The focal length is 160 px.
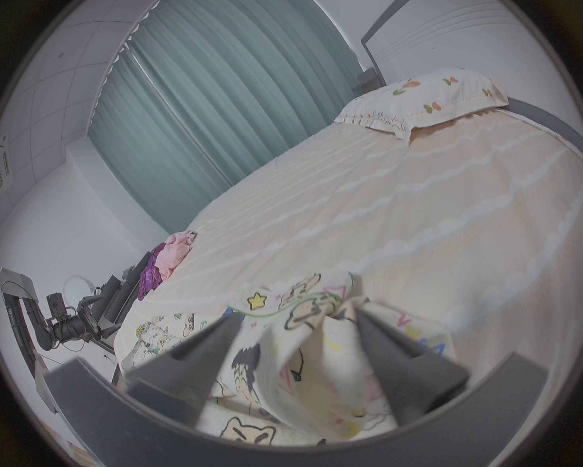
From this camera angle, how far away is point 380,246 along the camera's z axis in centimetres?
14.0

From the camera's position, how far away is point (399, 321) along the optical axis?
0.080 metres

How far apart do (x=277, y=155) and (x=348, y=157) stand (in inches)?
47.80

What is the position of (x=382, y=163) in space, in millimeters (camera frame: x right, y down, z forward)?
(161, -124, 240)

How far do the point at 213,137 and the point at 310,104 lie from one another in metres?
0.959

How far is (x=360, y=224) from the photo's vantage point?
0.177 meters

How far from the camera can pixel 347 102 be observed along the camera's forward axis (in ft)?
3.562

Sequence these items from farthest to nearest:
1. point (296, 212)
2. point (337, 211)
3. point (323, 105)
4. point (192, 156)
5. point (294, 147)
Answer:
point (192, 156), point (323, 105), point (294, 147), point (296, 212), point (337, 211)

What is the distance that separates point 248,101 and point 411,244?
1587 millimetres

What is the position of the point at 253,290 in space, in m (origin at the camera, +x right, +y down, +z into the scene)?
(-0.047, 0.069, 0.183)

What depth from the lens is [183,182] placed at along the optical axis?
1.609m

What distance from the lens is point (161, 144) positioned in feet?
4.291

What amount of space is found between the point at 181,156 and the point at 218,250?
67.32 inches

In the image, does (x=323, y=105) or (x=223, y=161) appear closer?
(x=323, y=105)

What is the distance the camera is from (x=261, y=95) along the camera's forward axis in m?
1.060

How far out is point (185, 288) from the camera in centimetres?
33.0

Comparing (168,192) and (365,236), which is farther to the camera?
(168,192)

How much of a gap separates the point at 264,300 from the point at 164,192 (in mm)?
2347

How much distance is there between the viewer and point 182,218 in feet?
6.432

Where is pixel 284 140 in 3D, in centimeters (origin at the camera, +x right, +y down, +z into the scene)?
(-5.8, -84.5, 130.2)

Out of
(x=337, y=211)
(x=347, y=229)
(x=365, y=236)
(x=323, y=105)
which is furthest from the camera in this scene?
(x=323, y=105)

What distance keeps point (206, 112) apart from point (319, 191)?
5.262 ft

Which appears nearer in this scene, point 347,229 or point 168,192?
point 347,229
